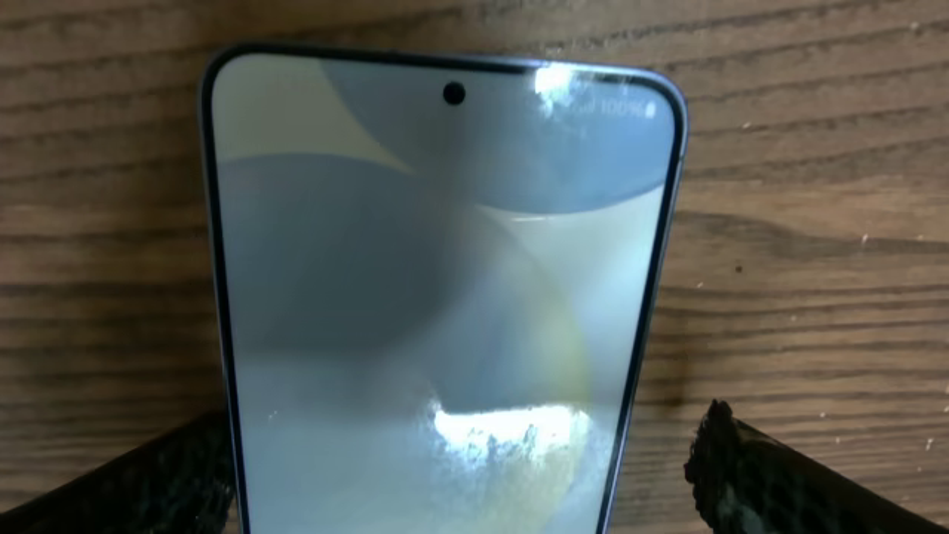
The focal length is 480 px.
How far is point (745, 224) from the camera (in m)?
0.092
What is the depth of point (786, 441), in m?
0.110
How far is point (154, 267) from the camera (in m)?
0.084
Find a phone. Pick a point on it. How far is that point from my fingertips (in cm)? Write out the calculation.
Where the fingertips would meet: pixel (470, 438), depth: about 9.5 cm
Phone: pixel (442, 187), depth: about 7.9 cm
Forward = object depth - fingertip depth = 7.9 - 9.5 = -1.6 cm
Right of the fingertips: about -0.4 cm
Down from the fingertips: about -4.7 cm
Distance = sqrt(forward^2 + right^2 + down^2) = sqrt((-1.6)^2 + (-0.4)^2 + (-4.7)^2) = 5.0 cm
